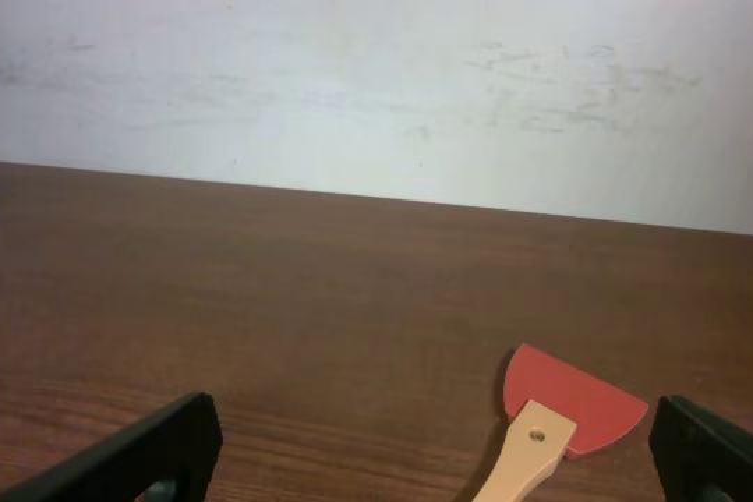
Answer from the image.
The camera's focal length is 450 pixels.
fingers -> the tan wooden handle: lateral, vertical, depth? Report lengths in metres. A rough figure will do. Use a full sentence.
To touch the tan wooden handle, the robot must shift its gripper 0.07 meters to the right, 0.15 meters down and 0.14 meters forward.
What's the lateral misalignment of the red scraper relative to the jaws? Report lengths in metres. A rough figure will do. Use a full sentence.
Compared with the fingertips, the red scraper sits off to the side by 0.09 meters to the right.
What is the depth gap between the gripper fingertips and the red scraper, along the approach direction only? Report lengths in metres. A rough figure will do. Use a full sentence.
Along the tool axis, the red scraper sits beyond the tool tip by 0.16 meters.
